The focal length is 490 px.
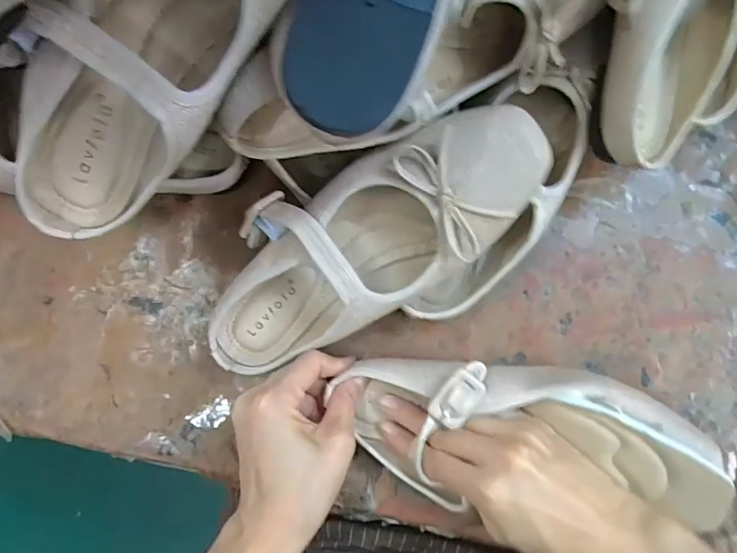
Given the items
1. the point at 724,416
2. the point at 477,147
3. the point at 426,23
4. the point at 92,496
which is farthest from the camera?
the point at 92,496

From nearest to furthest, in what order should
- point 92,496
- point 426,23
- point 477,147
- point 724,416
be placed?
point 426,23
point 477,147
point 724,416
point 92,496

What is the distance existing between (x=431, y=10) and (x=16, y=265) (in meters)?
0.346

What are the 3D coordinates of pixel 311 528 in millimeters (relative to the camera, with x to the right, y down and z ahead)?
(-33, 144, 284)

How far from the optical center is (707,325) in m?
0.341

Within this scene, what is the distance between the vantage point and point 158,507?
130.4 cm

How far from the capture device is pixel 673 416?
299 mm

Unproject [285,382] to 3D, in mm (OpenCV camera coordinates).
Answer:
(-50, 63, 296)

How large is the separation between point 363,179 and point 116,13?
142mm

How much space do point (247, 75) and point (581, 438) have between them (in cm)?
27.7

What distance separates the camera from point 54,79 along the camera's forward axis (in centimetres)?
21.1

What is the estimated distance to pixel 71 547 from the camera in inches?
47.73

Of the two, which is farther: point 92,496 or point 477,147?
point 92,496

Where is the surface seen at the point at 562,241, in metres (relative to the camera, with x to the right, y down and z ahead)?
(0.140, -0.025, 0.355)

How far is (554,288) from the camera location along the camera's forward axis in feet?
1.150

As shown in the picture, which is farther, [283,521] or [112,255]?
[112,255]

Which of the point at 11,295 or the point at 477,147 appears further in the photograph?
the point at 11,295

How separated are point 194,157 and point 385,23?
19.8cm

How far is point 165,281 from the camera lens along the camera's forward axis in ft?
1.202

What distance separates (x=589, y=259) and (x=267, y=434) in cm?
24.9

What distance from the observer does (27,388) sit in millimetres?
361

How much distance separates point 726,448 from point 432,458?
20.6 cm

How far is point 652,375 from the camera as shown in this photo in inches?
13.36
